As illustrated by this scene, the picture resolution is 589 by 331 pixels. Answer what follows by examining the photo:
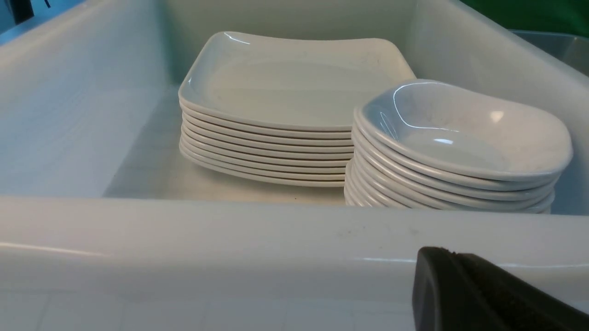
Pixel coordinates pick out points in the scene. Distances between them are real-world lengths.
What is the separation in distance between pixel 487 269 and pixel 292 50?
0.483 meters

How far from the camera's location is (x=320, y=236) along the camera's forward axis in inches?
5.84

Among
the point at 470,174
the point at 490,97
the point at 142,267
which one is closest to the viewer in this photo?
the point at 142,267

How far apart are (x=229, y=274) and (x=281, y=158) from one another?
231 mm

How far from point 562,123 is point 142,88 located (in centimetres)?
44.4

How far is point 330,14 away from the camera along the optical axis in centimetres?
56.8

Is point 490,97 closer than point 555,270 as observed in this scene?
No

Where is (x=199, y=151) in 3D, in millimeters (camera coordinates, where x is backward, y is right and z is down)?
(-378, -88, -18)

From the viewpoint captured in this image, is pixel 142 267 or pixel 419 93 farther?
pixel 419 93

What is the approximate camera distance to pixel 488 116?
31.5cm

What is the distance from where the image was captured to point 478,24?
1.352 ft

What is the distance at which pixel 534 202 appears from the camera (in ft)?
0.798

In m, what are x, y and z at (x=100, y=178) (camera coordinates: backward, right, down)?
(-0.399, -0.187, 0.007)

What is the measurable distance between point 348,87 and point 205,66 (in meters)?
0.169

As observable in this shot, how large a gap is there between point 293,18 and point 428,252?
517 millimetres

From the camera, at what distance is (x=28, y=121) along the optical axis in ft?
0.928

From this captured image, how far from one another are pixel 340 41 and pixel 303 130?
0.248m

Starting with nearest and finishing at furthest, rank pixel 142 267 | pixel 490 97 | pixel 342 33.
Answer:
pixel 142 267
pixel 490 97
pixel 342 33

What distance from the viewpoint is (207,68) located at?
1.613 ft

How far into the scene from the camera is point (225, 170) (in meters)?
0.385

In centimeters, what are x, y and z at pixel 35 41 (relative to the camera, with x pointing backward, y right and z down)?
(-30.8, -19.2, -9.6)

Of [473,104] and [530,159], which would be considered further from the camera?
[473,104]

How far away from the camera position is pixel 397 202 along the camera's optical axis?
251mm
